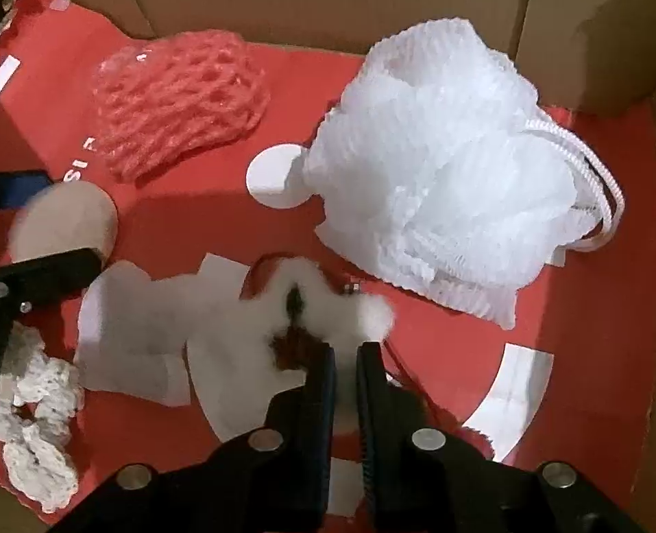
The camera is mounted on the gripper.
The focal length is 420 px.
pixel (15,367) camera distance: 13 cm
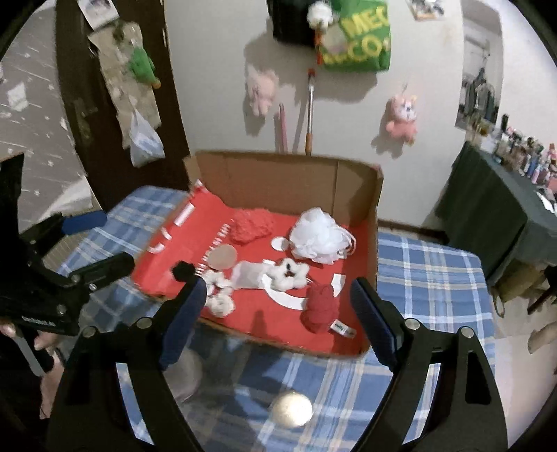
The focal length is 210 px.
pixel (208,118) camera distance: 130 cm
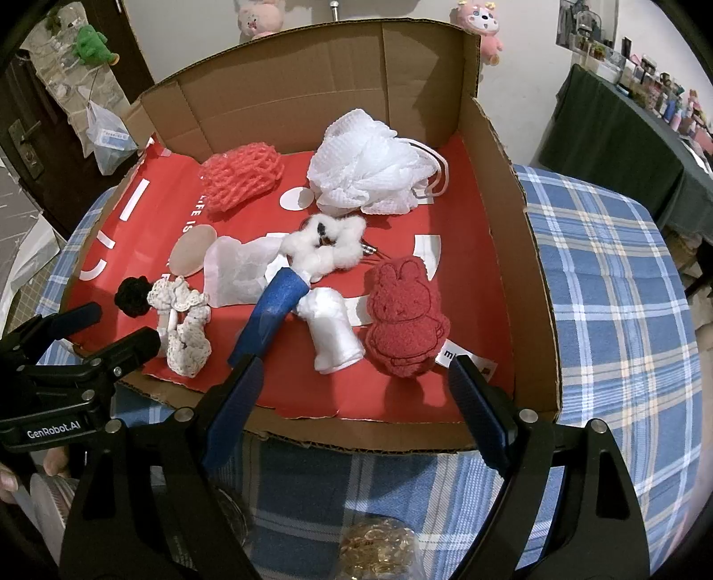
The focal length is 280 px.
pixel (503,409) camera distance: 7 cm
